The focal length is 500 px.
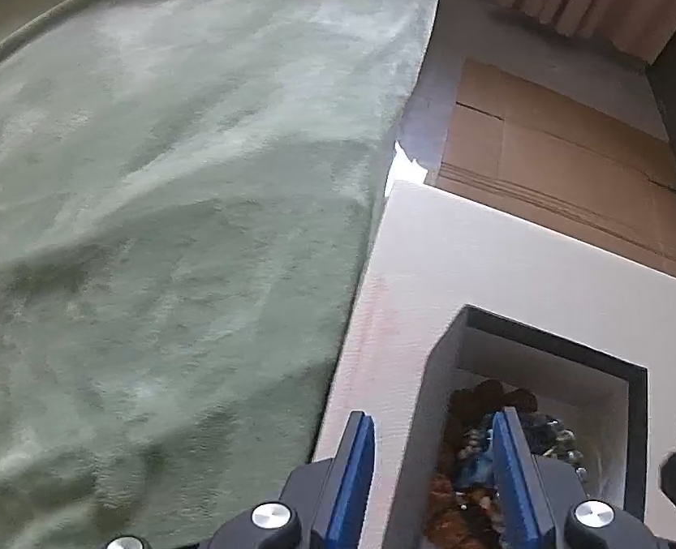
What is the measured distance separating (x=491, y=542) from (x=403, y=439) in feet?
0.224

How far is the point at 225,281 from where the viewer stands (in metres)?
0.274

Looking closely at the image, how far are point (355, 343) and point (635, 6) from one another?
5.332 feet

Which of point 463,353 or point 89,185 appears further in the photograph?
point 89,185

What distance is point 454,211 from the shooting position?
0.328 m

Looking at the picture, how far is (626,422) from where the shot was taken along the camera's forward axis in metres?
0.206

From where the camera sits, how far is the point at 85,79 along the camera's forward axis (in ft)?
1.165

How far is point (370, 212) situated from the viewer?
32.9 cm

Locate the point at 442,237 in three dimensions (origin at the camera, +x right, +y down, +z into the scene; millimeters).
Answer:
(66, -24, 314)

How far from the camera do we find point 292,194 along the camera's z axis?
1.033ft

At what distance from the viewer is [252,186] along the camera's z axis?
311mm

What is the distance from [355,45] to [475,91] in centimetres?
86.2

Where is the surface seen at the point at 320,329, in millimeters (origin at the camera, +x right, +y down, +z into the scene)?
(-10, 30, 271)

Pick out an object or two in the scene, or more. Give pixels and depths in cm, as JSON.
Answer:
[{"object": "green blanket", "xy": [94, 225], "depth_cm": 27.7}, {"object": "white table", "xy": [516, 258], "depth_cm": 31.4}, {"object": "dark open box", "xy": [634, 420], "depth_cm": 20.3}]

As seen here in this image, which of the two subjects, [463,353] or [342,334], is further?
[342,334]

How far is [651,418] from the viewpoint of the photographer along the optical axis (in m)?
0.260

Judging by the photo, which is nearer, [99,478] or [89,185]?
[99,478]

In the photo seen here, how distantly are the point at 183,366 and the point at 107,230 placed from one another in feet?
0.328
